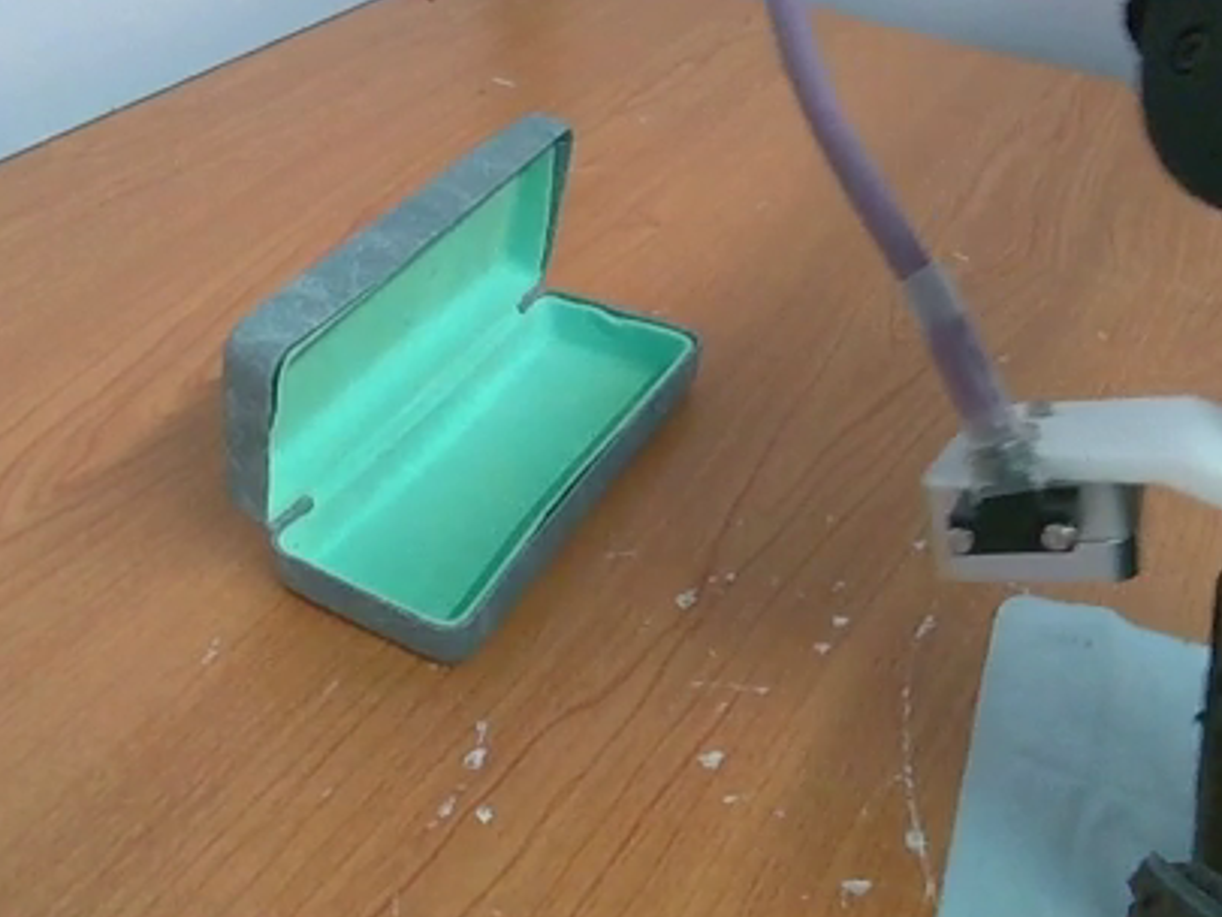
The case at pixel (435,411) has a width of 103mm.
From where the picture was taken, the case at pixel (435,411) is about 385mm away.
